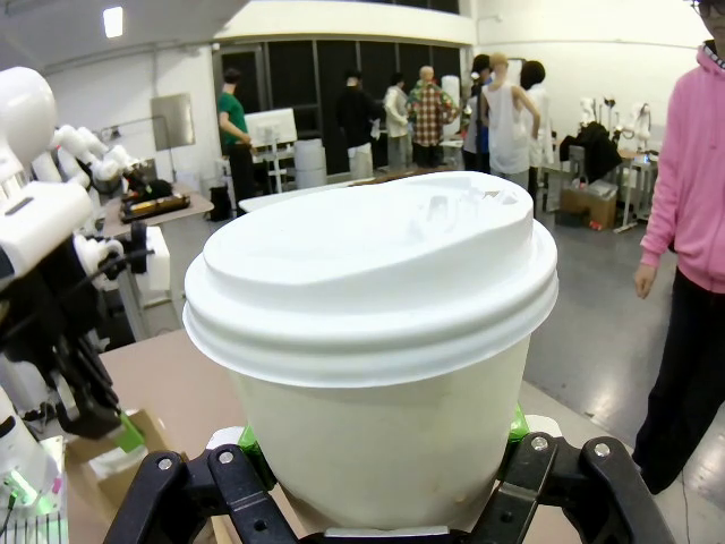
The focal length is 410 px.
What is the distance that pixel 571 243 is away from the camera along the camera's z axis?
3.559 m

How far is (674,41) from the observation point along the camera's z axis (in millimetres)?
3664

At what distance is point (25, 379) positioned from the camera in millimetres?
1804

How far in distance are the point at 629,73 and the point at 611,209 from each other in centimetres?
252.2

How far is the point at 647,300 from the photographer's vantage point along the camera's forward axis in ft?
8.090

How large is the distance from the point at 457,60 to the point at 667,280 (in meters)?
5.929

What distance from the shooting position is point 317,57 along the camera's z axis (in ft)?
19.149

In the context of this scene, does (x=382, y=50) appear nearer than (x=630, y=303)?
No

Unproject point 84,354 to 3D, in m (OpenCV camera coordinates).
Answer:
(-0.206, 0.055, 0.254)

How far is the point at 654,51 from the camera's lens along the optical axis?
4.010 meters

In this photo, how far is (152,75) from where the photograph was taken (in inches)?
195.25

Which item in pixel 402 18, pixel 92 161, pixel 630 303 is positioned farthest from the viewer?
pixel 402 18

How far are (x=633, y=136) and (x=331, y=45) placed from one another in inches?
182.81

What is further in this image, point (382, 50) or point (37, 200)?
point (382, 50)

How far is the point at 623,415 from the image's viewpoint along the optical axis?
1.570 meters

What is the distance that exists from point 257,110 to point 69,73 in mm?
3053

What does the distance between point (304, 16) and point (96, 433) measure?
22.078 feet

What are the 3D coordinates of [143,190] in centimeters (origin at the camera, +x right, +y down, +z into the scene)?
(-132.7, -54.2, 221.4)

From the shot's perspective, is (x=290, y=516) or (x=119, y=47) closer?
(x=290, y=516)

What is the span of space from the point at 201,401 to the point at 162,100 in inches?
234.78

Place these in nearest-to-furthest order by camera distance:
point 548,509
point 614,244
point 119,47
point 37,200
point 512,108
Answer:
point 37,200 < point 548,509 < point 512,108 < point 614,244 < point 119,47

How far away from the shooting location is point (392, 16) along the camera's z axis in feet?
19.645

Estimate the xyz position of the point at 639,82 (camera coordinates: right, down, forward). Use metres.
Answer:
(3.900, -2.796, 4.392)
